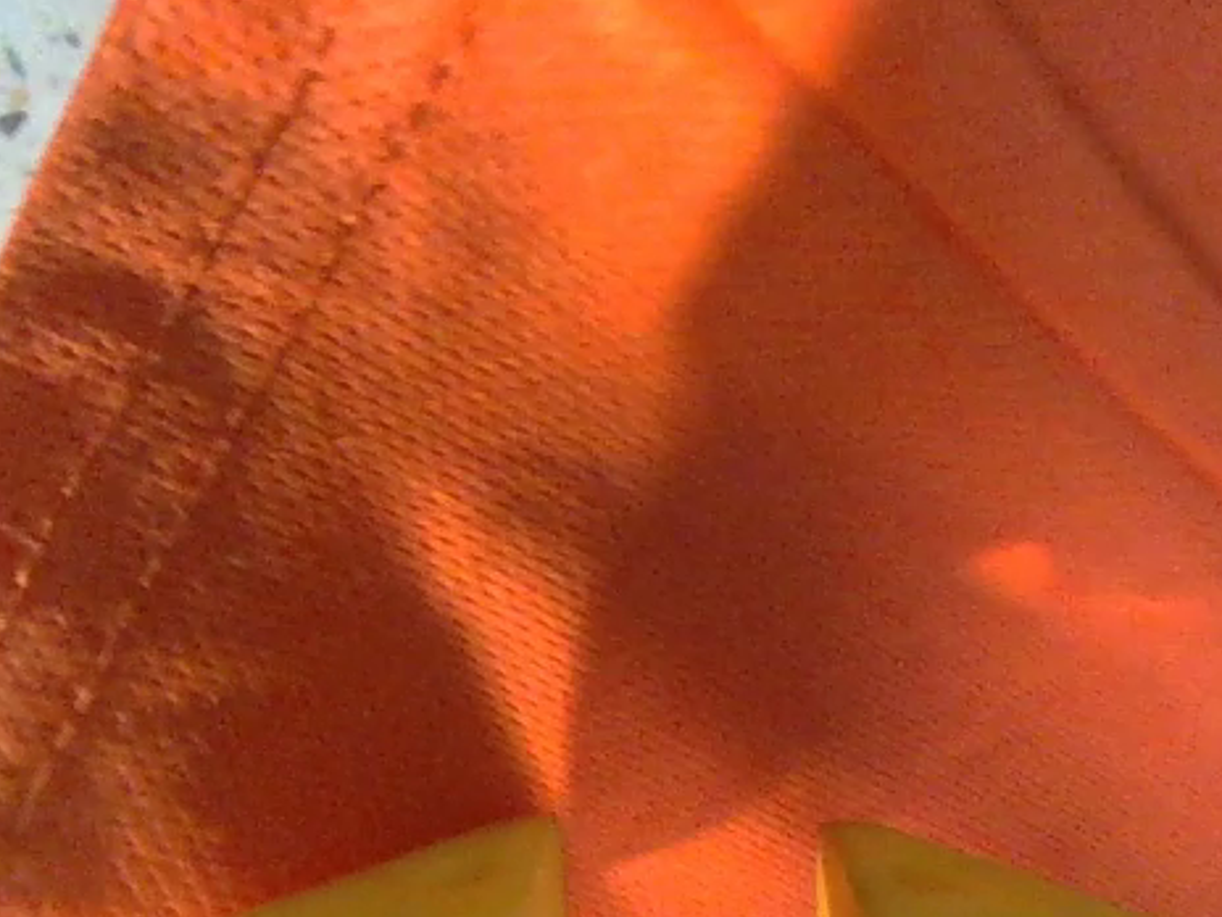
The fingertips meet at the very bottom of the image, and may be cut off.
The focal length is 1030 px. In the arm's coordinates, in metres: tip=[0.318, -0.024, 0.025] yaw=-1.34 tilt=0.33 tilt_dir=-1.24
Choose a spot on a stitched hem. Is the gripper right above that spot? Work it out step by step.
Stitched hem: at (148, 396)
Where the gripper would land: (653, 798)
Gap right in the picture ≈ -0.038 m
Gap up in the picture ≈ 0.046 m
Picture right, in the arm's axes = (cos(yaw), sin(yaw)) = (cos(-1.34), sin(-1.34)) = (0.229, -0.973)
Picture up, in the arm's axes = (-sin(yaw), cos(yaw)) = (0.973, 0.229)
Move = gap right · picture right + gap up · picture up = -0.038 · (0.229, -0.973) + 0.046 · (0.973, 0.229) = (0.036, 0.048) m
New position = tip + move = (0.318, -0.024) + (0.036, 0.048) = (0.354, 0.024) m
Distance to move = √(0.036² + 0.048²) = 0.060 m
Lined up (within 0.02 m)? 0.060 ≥ 0.02, so no
